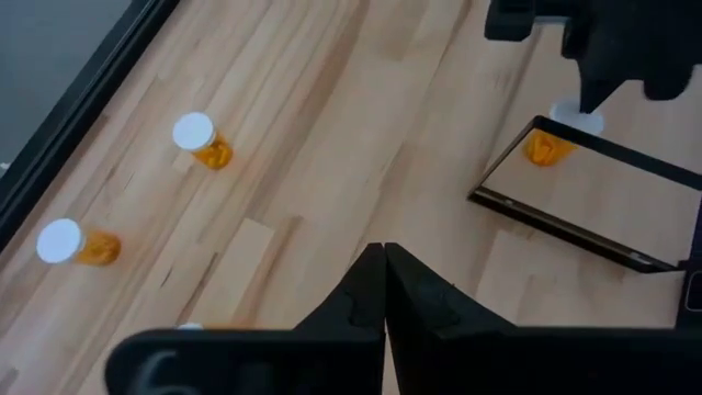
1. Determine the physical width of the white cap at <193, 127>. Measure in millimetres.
45 mm.
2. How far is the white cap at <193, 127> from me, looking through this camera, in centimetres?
38.5 cm.
